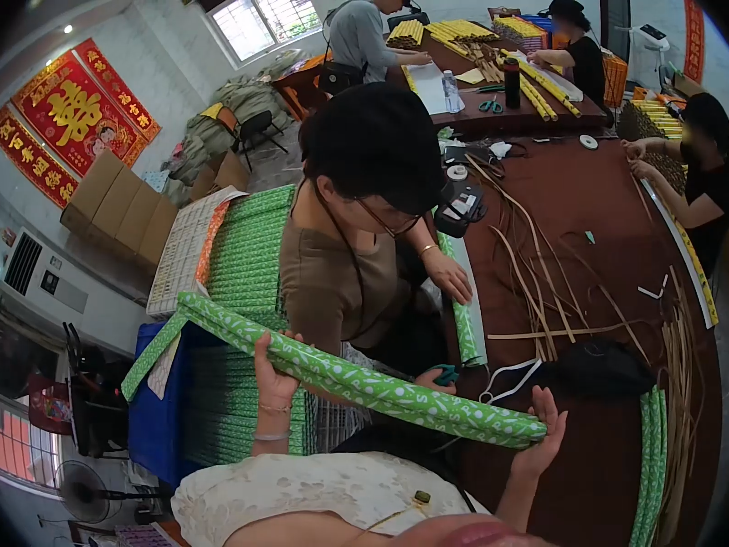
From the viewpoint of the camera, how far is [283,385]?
0.393 metres

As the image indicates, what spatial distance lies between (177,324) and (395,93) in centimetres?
98.6

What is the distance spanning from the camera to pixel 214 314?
45.4 centimetres

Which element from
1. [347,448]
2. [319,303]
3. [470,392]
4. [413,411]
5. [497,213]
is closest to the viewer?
[413,411]

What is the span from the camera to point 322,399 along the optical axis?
112.5 cm

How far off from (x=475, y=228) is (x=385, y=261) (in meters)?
0.311

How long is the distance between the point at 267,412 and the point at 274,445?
0.198 ft

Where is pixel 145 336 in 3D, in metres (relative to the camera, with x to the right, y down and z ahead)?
(-1.046, 0.292, 1.003)

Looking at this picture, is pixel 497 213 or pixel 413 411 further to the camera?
pixel 497 213

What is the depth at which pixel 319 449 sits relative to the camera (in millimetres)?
966

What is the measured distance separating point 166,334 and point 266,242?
1.775 ft

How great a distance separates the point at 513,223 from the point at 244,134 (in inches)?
113.19

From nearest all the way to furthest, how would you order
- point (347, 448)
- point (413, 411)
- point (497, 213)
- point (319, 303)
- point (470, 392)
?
point (413, 411)
point (319, 303)
point (470, 392)
point (347, 448)
point (497, 213)

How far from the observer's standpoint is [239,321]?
0.446 m

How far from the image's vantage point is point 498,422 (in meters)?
0.324

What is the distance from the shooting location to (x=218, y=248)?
1.147m

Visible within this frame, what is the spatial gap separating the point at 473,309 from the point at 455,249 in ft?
0.597

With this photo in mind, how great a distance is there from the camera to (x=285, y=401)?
0.383 metres

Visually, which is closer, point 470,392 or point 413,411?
point 413,411

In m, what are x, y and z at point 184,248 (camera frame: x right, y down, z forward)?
(-0.847, -0.122, 1.115)

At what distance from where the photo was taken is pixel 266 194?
4.003 feet

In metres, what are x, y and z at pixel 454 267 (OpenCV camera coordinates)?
(0.228, -0.016, 0.686)

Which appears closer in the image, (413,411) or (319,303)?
(413,411)
